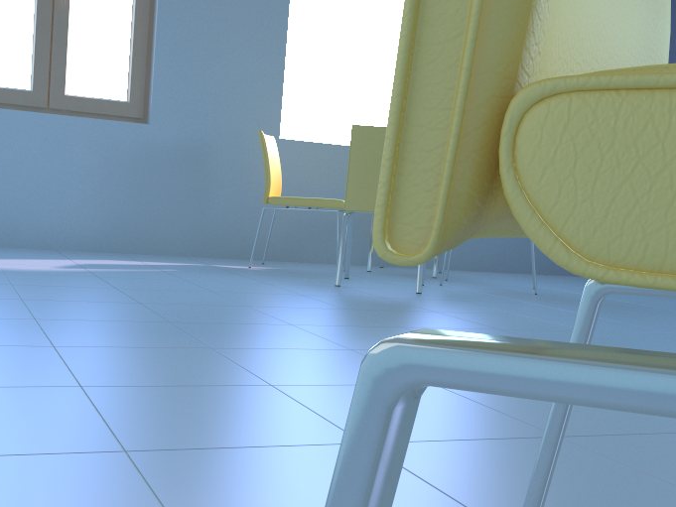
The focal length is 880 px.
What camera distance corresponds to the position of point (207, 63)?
489 centimetres

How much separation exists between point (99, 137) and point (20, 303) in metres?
2.36

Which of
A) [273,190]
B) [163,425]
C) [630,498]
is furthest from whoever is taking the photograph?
[273,190]

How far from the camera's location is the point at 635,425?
1575 millimetres

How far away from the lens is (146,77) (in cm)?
482

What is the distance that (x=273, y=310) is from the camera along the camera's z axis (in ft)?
9.19

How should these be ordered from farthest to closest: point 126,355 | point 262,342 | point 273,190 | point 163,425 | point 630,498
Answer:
1. point 273,190
2. point 262,342
3. point 126,355
4. point 163,425
5. point 630,498

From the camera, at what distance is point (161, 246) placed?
486 cm

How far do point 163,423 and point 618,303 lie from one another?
3272 millimetres

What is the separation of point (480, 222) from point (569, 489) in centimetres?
104

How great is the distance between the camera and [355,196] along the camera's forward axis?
3.84 meters

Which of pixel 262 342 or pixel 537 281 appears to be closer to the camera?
pixel 262 342

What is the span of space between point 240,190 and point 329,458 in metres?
3.93

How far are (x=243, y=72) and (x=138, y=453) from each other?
13.3 ft

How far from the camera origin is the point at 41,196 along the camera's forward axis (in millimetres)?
4567

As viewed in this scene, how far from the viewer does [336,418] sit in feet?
4.68

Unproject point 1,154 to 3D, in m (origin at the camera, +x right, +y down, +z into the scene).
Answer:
(-1.73, -0.51, 4.47)

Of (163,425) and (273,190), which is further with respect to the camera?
(273,190)

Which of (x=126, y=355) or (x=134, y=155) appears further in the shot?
(x=134, y=155)

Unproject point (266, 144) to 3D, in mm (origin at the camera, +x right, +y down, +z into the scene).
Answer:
(-363, -551, 4455)

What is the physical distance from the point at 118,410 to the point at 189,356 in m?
0.51

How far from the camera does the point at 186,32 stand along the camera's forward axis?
15.8 ft

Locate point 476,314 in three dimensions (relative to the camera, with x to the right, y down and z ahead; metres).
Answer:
(0.50, 0.22, 3.19)
